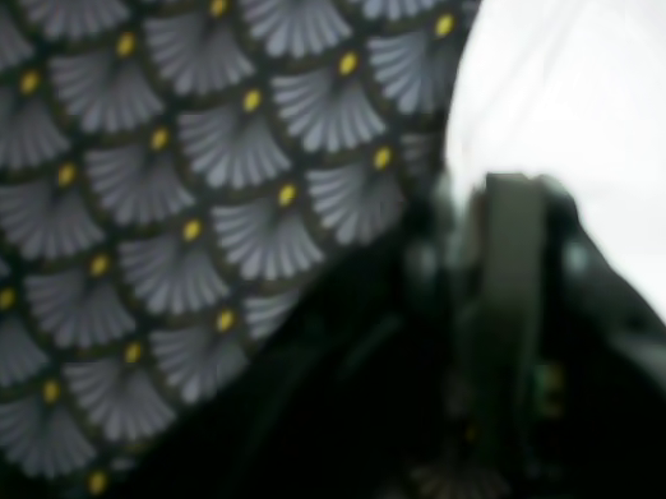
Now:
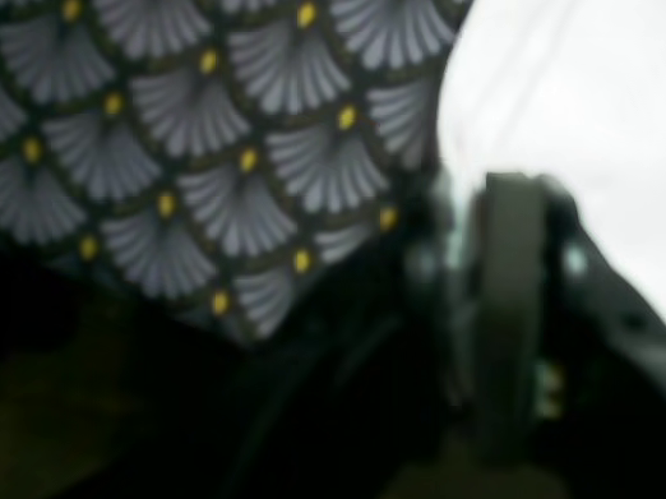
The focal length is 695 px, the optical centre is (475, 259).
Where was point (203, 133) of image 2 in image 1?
[87, 330]
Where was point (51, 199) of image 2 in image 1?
out of view
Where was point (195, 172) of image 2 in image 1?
[77, 365]
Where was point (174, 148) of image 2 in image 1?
[58, 342]
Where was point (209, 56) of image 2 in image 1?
[97, 263]
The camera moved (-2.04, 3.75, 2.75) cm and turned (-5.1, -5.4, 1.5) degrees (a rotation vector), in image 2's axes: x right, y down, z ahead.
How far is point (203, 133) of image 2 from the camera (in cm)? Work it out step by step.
Same point in image 1: (87, 330)
Lens distortion: small
Without the rotation = (87, 330) rotated by (5.1, 5.4, -1.5) degrees = (172, 275)
Parallax in y = 275 - 133 = 142 px
Pixels from centre = 275 - 259 = 16 px
Depth = (focal length × move down - pixels from centre × move ahead) / parallax = (695 × 3.75 - 16 × 2.75) / 142 = (2606.25 - 44) / 142 = 2562.25 / 142 = 18.0 cm
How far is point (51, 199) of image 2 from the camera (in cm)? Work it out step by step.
Same point in image 1: out of view, so can't triangulate
Estimated depth ≈ 18.8 cm
